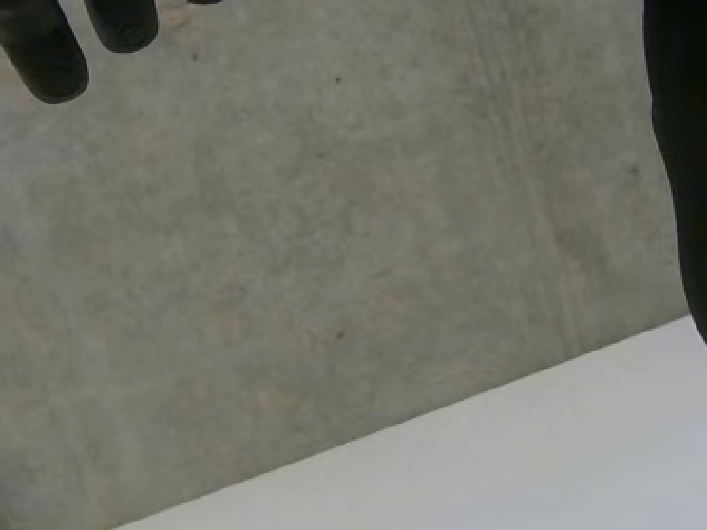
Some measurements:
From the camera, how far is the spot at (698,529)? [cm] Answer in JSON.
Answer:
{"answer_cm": 44.9}
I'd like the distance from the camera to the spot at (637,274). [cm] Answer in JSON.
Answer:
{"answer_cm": 71.4}
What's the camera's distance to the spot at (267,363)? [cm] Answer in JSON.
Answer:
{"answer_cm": 68.6}
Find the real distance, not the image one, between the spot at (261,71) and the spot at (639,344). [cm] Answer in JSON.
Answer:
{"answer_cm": 42.8}
